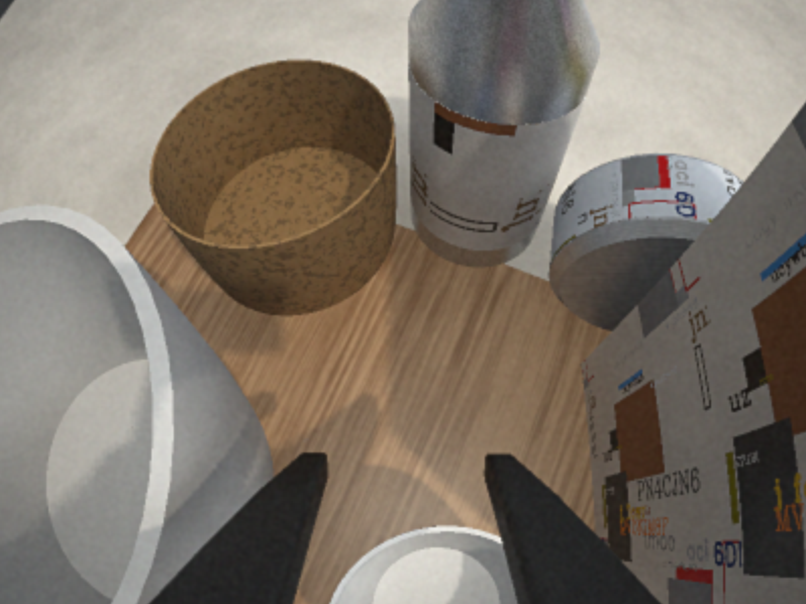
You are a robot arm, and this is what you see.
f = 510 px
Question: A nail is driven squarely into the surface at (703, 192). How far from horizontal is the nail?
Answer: about 87 degrees

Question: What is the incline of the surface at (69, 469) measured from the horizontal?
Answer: about 0 degrees

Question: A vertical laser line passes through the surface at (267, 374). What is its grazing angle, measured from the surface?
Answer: about 90 degrees

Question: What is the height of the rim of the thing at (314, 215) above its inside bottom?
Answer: about 56 millimeters

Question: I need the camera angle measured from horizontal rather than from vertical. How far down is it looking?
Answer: about 65 degrees

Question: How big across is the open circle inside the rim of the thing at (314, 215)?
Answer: about 94 millimeters

